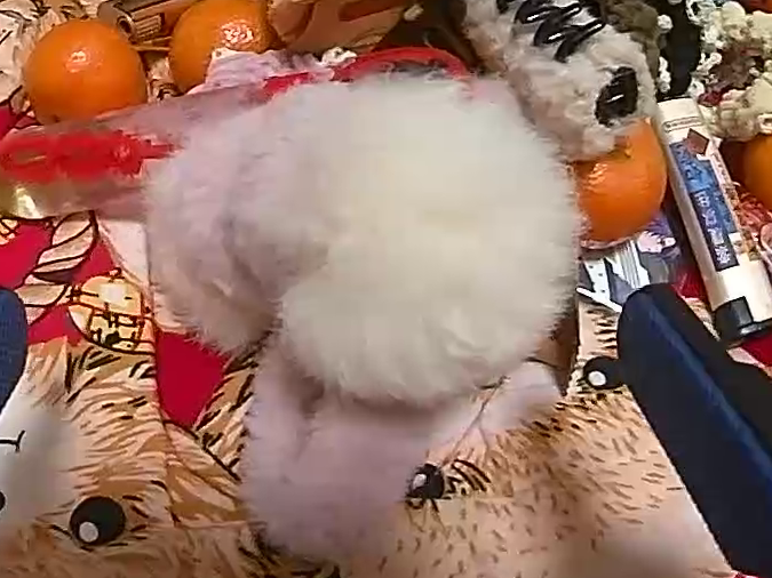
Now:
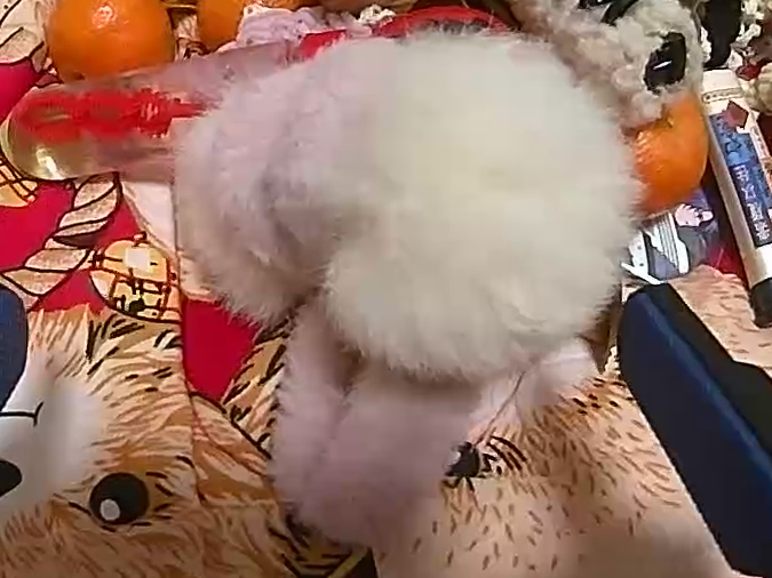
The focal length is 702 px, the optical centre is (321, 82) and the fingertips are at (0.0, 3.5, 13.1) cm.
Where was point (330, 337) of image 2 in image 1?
[291, 366]
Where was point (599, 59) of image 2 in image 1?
[551, 96]
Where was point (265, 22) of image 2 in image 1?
[233, 65]
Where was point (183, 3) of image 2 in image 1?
[157, 46]
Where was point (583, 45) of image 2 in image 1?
[536, 82]
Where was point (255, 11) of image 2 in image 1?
[223, 55]
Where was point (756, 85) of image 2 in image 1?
[718, 112]
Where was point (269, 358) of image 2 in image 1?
[239, 386]
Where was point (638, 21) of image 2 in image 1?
[589, 57]
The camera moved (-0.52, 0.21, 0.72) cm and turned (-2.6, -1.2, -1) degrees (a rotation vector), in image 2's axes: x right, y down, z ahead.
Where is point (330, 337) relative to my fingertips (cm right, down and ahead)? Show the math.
In image 1: (291, 366)
Lens distortion: significant, but it mostly cancels in the depth
With the camera's turn undone = (291, 366) rotated by (2.6, 1.2, 1) degrees = (302, 329)
Disparity in x = 302 - 330 = -28 px
Pixels from centre = 302 - 321 = -19 px
Depth = (focal length * move right - pixels from centre * move ahead) / disparity = (702 * (-0.52) - (-19) * 0.72) / (-28) = (-365.04 - (-13.68)) / (-28) = -351.36 / (-28) = 12.5 cm
Right of the camera: about 0.2 cm
Down from the camera: about 4.8 cm
From the fingertips = (right, down, depth) - fingertips = (0.2, 4.8, 12.5) - (0.0, 3.5, 13.1) = (0.2, 1.3, -0.6) cm
Between the fingers? maybe
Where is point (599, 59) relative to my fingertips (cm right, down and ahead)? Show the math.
In image 1: (551, 96)
Lens distortion: too large to triangulate
Estimated depth: about 14.2 cm
Right of the camera: about 6.0 cm
Down from the camera: about -0.5 cm
From the fingertips = (right, down, depth) - fingertips = (6.0, -0.5, 14.2) - (0.0, 3.5, 13.1) = (6.0, -4.0, 1.1) cm
Between the fingers? no
